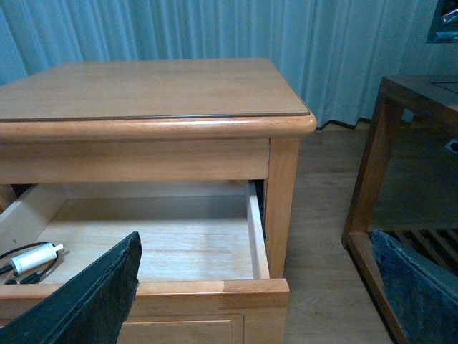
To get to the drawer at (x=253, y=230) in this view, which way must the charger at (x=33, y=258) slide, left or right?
right
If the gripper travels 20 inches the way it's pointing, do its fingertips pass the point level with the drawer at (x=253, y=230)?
yes
